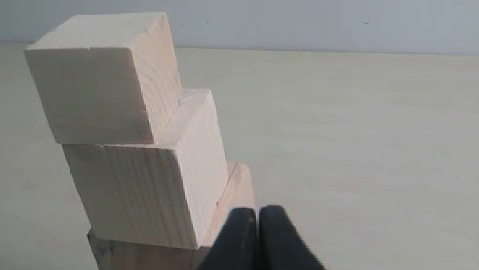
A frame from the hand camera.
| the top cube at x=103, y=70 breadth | 2.1 inches |
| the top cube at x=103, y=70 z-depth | 6.4 inches |
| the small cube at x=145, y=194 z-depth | 7.3 inches |
